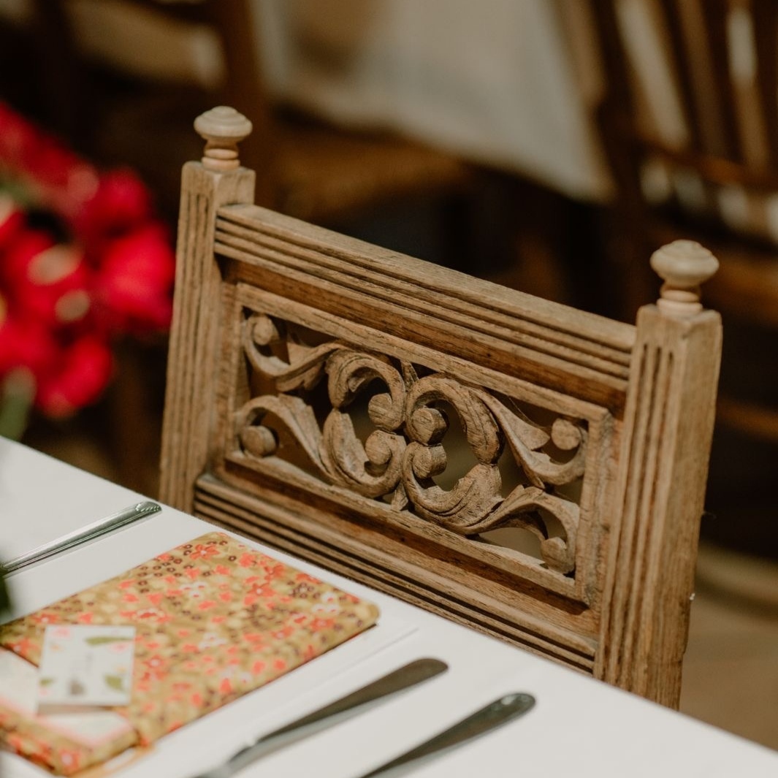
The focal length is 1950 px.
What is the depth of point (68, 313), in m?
1.062
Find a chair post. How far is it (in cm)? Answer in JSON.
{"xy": [662, 478], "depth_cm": 137.6}
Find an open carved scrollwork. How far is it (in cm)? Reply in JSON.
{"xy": [412, 437], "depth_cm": 155.7}
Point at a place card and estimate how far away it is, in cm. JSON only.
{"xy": [85, 667], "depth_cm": 129.0}
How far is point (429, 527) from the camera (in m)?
1.561
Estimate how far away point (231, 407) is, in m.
1.708
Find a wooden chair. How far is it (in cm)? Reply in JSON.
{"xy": [440, 426], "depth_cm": 153.1}
